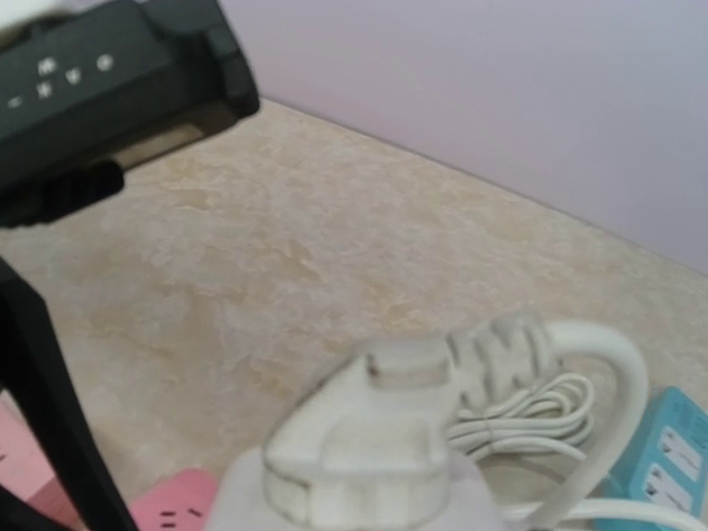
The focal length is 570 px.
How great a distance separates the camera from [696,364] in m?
0.459

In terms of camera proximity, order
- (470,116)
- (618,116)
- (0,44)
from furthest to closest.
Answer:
(470,116), (618,116), (0,44)

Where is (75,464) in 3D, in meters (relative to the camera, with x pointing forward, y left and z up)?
(0.123, 0.065, -0.047)

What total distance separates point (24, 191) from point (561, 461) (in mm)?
377

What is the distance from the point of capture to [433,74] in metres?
0.550

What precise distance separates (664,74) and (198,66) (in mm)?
500

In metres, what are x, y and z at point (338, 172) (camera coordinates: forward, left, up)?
(0.560, 0.015, 0.092)

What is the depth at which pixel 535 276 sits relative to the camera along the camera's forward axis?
1.644 feet

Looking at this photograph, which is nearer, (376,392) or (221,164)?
(376,392)

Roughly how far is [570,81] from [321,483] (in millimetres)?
502

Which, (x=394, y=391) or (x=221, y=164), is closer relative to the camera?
(x=394, y=391)

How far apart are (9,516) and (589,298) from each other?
0.477 meters

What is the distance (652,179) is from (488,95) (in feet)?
0.591

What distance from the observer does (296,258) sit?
0.468 m

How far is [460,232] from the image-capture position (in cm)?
52.6

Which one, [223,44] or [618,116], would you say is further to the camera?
[618,116]

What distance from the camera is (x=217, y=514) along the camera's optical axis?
0.317 ft

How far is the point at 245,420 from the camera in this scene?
0.359m

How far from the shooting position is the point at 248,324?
0.413 metres

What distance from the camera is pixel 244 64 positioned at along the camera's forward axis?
86 millimetres

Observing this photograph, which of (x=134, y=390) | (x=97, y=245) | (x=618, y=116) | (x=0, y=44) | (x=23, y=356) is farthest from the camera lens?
(x=618, y=116)

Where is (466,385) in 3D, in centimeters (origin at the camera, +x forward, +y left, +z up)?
(9.5, -1.9, -2.0)

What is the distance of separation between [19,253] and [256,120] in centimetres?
28.5
